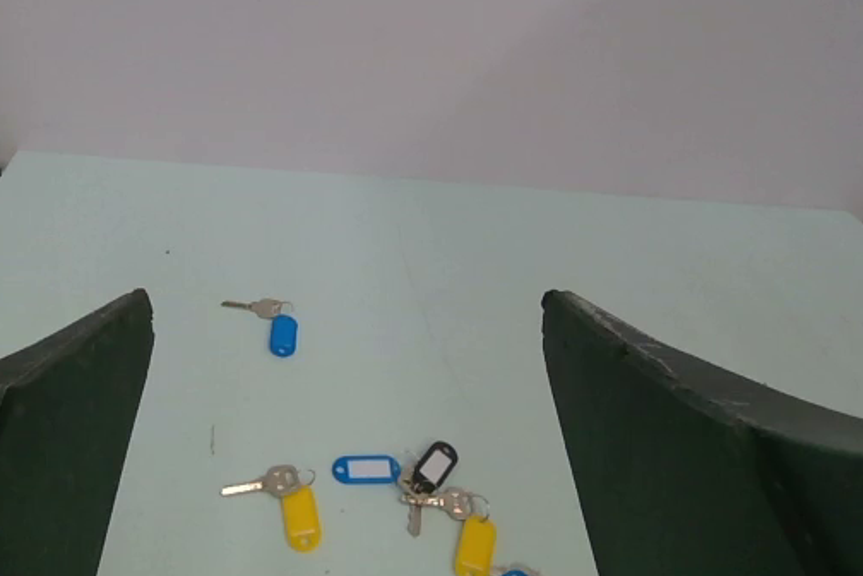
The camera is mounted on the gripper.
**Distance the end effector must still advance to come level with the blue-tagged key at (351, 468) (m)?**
approximately 0.089 metres

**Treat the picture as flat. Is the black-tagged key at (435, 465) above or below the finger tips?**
below

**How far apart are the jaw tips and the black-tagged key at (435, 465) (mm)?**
approximately 370 millimetres

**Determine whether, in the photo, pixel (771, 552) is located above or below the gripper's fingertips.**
below

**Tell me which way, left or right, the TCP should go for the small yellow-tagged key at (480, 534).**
right

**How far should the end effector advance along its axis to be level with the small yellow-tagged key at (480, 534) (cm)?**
approximately 4.3 centimetres

